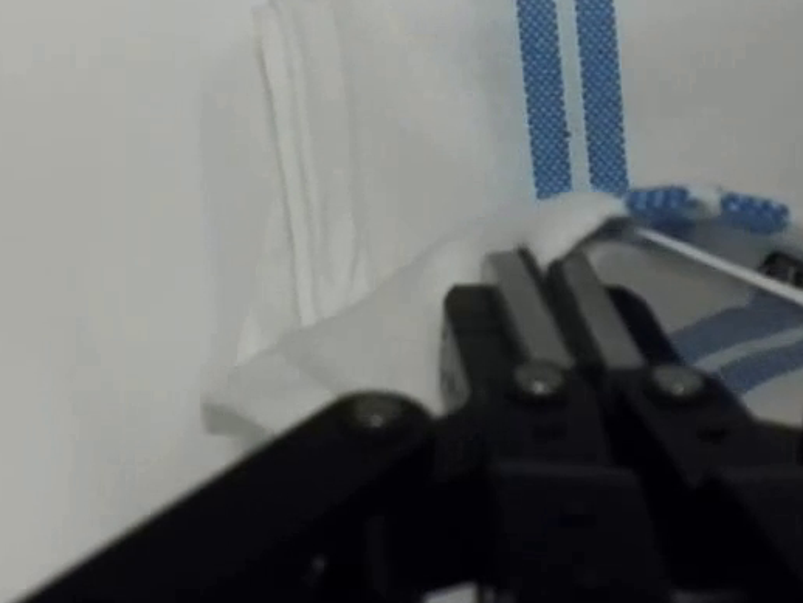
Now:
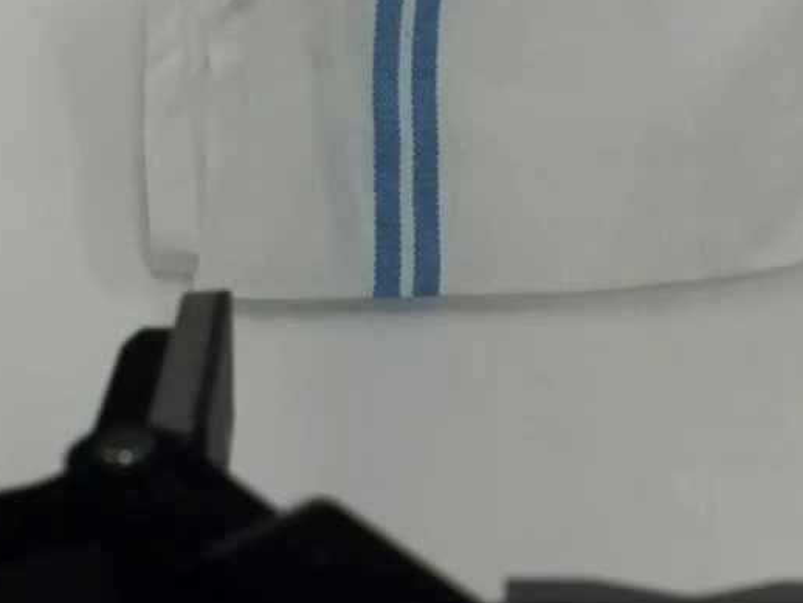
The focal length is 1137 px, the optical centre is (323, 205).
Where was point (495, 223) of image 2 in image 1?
hidden
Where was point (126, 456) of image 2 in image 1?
on the gripper
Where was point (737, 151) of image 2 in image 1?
out of view
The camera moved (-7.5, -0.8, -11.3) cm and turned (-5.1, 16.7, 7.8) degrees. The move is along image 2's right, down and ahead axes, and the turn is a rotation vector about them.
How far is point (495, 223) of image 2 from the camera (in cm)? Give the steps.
Same point in image 1: hidden, so can't triangulate
Depth by eye ≈ 43.5 cm
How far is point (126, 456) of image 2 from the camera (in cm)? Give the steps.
Same point in image 1: it moves with the camera, so can't triangulate
Depth by eye ≈ 11.2 cm
